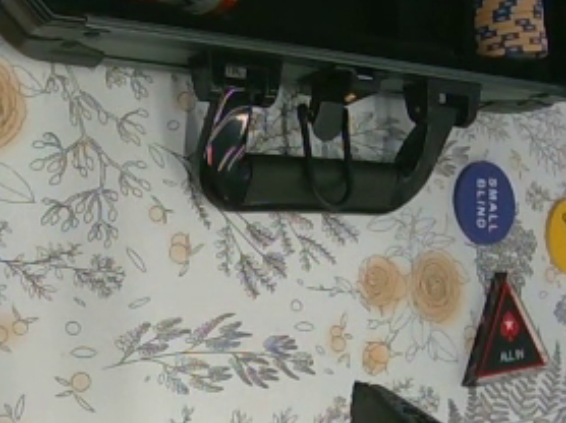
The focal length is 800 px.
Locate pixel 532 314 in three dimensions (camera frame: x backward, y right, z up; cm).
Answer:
(-49.8, 14.6, -6.2)

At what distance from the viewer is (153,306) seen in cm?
34.5

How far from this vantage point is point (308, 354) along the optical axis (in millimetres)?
394

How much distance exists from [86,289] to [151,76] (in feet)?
0.330

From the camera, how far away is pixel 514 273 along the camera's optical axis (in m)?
0.492

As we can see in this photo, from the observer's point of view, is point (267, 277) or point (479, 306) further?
point (479, 306)

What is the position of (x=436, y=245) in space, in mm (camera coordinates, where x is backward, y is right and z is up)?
(-455, 82, -20)

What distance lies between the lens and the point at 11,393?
301mm

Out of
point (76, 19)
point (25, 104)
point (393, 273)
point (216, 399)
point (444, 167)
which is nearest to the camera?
point (76, 19)

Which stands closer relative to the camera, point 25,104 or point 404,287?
point 25,104

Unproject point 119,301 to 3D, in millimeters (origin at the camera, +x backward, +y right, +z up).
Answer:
(-335, -70, -39)

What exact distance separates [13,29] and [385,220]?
8.64 inches

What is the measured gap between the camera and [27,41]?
0.301m

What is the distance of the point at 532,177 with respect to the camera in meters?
0.511

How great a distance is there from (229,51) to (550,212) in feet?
0.891

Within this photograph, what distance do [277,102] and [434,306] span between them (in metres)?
0.147

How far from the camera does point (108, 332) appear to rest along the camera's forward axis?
33.0 centimetres

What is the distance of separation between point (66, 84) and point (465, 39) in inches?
8.69

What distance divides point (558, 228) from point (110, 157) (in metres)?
0.301

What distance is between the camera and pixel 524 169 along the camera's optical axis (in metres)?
0.508

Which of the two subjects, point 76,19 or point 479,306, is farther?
point 479,306

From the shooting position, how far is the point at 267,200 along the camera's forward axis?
36.9 centimetres

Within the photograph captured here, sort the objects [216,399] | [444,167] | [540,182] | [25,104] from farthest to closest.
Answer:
[540,182], [444,167], [216,399], [25,104]
